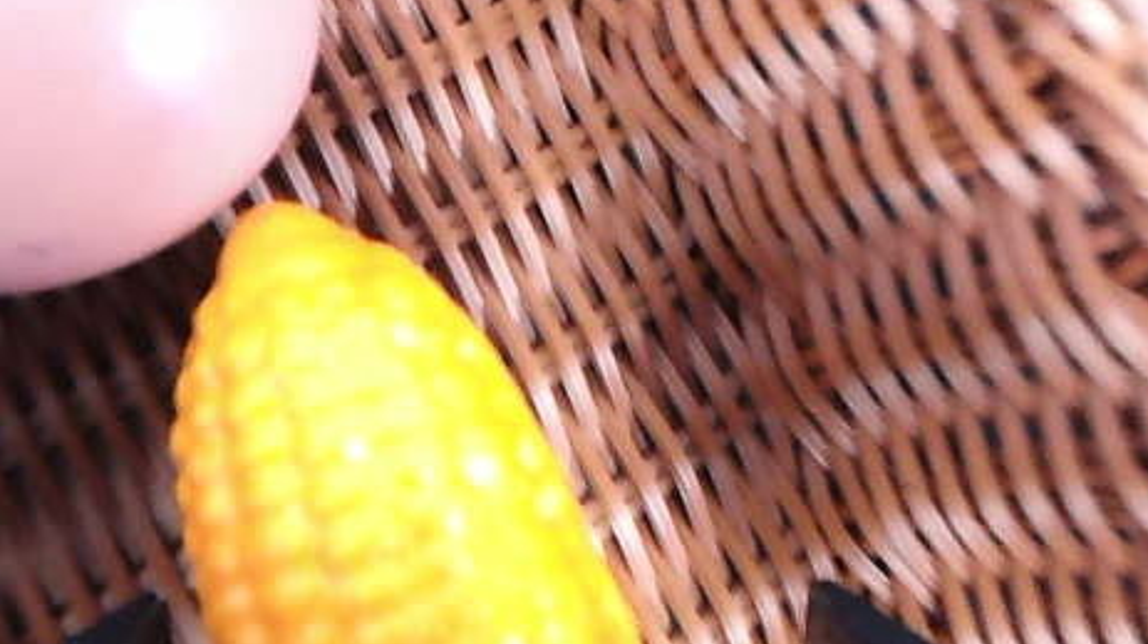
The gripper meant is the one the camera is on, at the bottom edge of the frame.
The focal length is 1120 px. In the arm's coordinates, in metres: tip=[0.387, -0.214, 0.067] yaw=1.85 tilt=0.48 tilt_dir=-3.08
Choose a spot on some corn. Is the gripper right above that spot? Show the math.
Corn: at (427, 598)
Spot straight below the gripper: (501, 618)
Offset right in the image ≈ -0.009 m
Offset up in the image ≈ 0.004 m
Image right, in the arm's axes = (cos(yaw), sin(yaw)) = (cos(1.85), sin(1.85)) = (-0.276, 0.961)
Image up, in the arm's axes = (-sin(yaw), cos(yaw)) = (-0.961, -0.276)
Move = offset right × image right + offset up × image up = -0.009 × (-0.276, 0.961) + 0.004 × (-0.961, -0.276) = (-0.001, -0.010) m
Goal = tip + move = (0.387, -0.214) + (-0.001, -0.010) = (0.386, -0.224) m
Distance to move = √((-0.001)² + (-0.010)²) = 0.010 m
Lined up (within 0.02 m)? 0.010 < 0.02, so yes
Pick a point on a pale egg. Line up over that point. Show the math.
Pale egg: at (30, 50)
Spot straight below the gripper: (501, 618)
Offset right in the image ≈ -0.047 m
Offset up in the image ≈ 0.057 m
Image right, in the arm's axes = (cos(yaw), sin(yaw)) = (cos(1.85), sin(1.85)) = (-0.276, 0.961)
Image up, in the arm's axes = (-sin(yaw), cos(yaw)) = (-0.961, -0.276)
Move = offset right × image right + offset up × image up = -0.047 × (-0.276, 0.961) + 0.057 × (-0.961, -0.276) = (-0.042, -0.061) m
Goal = tip + move = (0.387, -0.214) + (-0.042, -0.061) = (0.345, -0.275) m
Distance to move = √((-0.042)² + (-0.061)²) = 0.074 m
Already lined up (within 0.02 m)? 0.074 ≥ 0.02, so no
